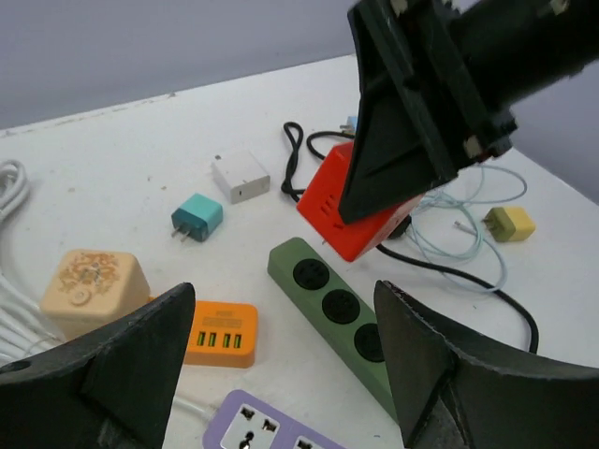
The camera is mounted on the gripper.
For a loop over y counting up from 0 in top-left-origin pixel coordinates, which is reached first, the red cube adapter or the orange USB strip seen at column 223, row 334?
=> the red cube adapter
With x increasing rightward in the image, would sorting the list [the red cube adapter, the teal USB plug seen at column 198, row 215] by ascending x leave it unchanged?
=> no
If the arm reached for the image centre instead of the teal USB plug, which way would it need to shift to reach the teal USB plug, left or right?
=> left
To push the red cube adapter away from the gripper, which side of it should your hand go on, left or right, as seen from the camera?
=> left
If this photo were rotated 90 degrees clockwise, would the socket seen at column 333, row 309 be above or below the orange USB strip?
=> below
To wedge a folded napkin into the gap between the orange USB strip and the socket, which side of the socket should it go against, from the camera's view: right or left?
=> left
